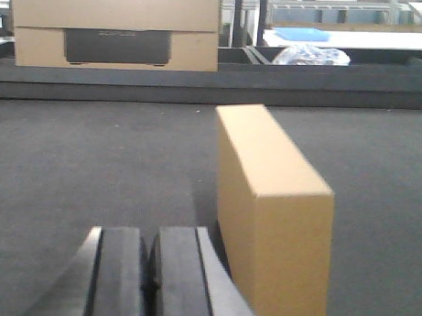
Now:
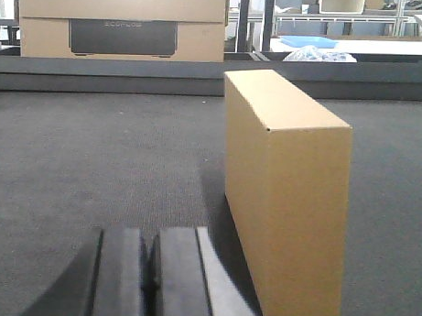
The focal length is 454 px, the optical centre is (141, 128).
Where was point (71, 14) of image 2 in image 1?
[66, 23]
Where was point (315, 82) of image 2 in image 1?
[308, 91]
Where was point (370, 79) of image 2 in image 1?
[360, 87]
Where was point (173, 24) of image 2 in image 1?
[167, 33]
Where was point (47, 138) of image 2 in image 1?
[44, 156]
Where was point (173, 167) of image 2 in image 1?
[167, 189]
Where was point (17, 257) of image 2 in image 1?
[19, 295]
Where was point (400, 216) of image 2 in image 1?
[384, 245]
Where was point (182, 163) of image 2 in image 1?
[176, 184]
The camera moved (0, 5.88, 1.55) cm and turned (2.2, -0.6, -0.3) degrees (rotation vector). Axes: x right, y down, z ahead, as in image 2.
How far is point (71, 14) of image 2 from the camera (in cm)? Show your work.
Same point in image 1: (66, 23)
Lens distortion: small
With the camera's turn undone = (66, 23) rotated by (-2.2, 0.6, 0.3) degrees = (72, 41)
Shift in y = 41 - 14 = 27 px
Pixels from centre = 41 - 128 = -87 px
Depth = (focal length · move down - pixels from centre · move ahead) / shift = (454 · 5.88 - (-87) · 1.55) / 27 = (2669.52 - (-134.85)) / 27 = 2804.37 / 27 = 103.9 cm
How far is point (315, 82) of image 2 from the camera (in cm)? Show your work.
Same point in image 1: (308, 91)
Lens distortion: small
With the camera's turn undone = (308, 91) rotated by (-2.2, 0.6, 0.3) degrees = (313, 109)
Shift in y = 109 - 82 = 27 px
Pixels from centre = 109 - 128 = -19 px
Depth = (focal length · move down - pixels from centre · move ahead) / shift = (454 · 5.88 - (-19) · 1.55) / 27 = (2669.52 - (-29.45)) / 27 = 2698.97 / 27 = 100.0 cm
